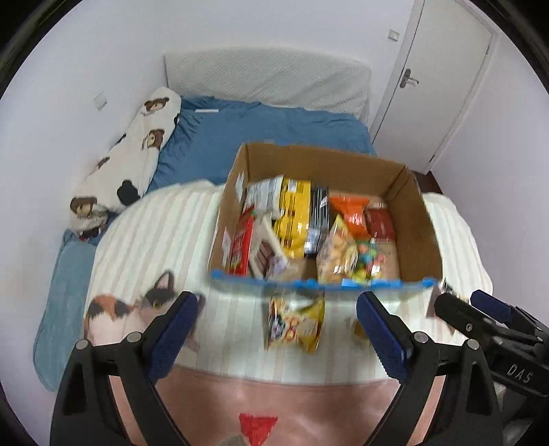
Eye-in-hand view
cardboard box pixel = <319, 165>
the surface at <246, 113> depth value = 1220 mm
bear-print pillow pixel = <127, 161>
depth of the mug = not visible
